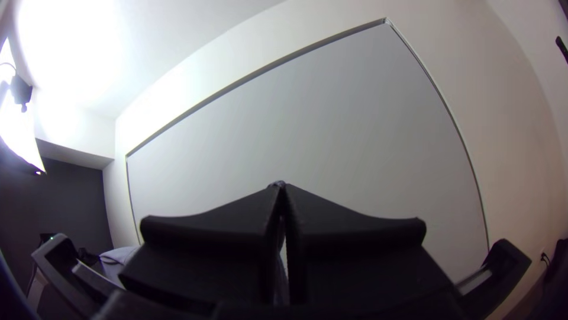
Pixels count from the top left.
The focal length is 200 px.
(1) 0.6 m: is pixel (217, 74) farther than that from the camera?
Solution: yes
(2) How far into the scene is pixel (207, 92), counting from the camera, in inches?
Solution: Approximately 40.5 in.
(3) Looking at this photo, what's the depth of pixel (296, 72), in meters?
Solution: Pixel (296, 72) sits about 0.882 m away.
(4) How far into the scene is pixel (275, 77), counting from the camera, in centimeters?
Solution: It's 90.5 cm away.
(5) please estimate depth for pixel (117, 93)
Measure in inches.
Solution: Depth: 49.6 in.
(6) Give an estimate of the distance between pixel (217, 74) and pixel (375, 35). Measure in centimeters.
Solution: They're about 84.6 cm apart.
